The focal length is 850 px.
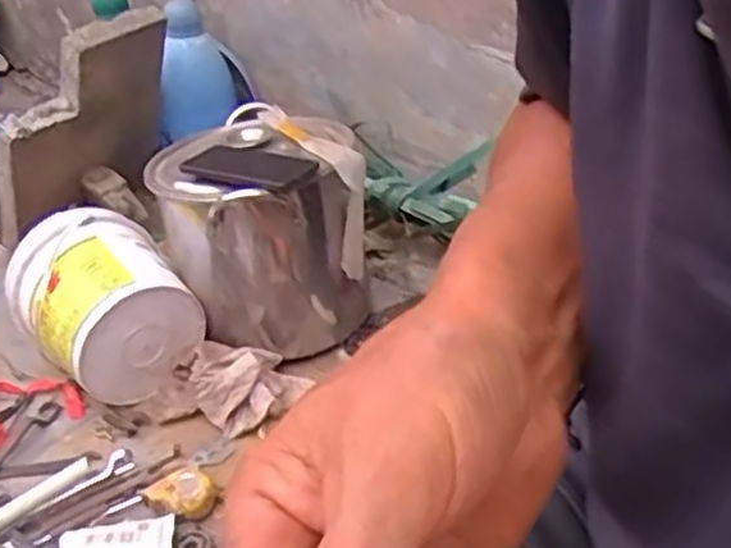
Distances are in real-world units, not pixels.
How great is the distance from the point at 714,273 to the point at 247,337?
38.92 inches

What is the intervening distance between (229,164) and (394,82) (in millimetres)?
386

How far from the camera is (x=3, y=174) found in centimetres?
135.3

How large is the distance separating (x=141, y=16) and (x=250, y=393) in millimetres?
653

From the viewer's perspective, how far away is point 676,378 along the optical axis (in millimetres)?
219

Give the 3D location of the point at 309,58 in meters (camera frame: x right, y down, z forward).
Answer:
(-0.096, -0.368, 1.444)

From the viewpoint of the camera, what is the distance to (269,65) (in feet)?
5.077

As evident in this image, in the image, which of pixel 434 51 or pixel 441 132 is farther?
pixel 441 132

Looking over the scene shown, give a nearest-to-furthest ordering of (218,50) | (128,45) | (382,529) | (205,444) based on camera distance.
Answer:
(382,529), (205,444), (128,45), (218,50)

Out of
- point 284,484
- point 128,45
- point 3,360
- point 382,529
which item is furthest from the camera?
point 128,45

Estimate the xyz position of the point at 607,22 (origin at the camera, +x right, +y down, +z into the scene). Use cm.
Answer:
(6.4, -6.6, 22.4)

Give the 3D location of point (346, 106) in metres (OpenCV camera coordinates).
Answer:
(-0.032, -0.281, 1.425)

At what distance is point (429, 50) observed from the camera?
126.9 centimetres

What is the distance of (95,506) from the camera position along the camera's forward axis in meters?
0.946

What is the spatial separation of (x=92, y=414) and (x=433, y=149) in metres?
0.682

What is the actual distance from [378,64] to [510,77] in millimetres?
208

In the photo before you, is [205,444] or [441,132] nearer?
[205,444]

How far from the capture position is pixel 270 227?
112.1 centimetres

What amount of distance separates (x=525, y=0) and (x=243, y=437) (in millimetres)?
788

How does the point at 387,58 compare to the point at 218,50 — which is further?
the point at 218,50

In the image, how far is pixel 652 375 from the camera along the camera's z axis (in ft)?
0.755

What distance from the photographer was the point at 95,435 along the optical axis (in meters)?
1.067

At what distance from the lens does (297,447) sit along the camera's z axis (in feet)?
0.695
